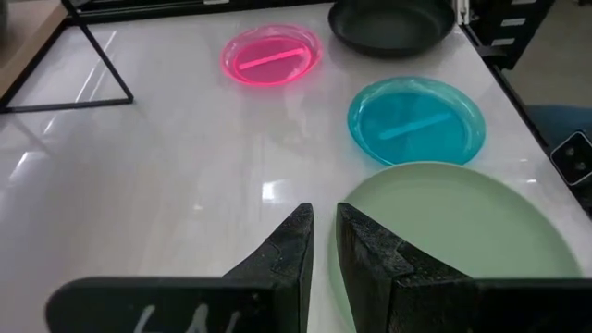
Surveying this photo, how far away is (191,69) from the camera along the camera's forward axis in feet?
1.552

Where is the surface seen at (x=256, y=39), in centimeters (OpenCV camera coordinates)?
(-7.1, -22.0, 50.5)

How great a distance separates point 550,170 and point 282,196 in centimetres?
29.3

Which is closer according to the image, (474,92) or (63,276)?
(63,276)

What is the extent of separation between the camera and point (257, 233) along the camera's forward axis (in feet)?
0.998

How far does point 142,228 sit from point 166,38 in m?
0.374

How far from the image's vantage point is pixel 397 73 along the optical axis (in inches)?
17.08

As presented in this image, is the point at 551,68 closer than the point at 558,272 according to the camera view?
No

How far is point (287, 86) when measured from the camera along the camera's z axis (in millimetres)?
434

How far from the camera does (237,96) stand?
427mm

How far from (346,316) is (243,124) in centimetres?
26.3

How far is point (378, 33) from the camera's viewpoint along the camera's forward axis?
497 mm

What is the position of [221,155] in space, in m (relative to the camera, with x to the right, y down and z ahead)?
(-0.094, -0.017, 0.366)

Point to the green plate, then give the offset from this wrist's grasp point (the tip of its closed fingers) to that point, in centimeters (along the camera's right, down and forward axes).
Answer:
[462,222], offset (14.8, 3.2, 17.6)

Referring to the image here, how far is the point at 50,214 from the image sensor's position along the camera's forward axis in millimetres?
334

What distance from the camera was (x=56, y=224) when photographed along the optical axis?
32.5 cm

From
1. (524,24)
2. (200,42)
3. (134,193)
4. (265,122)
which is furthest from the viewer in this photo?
(524,24)

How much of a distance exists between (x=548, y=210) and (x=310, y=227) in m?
0.324
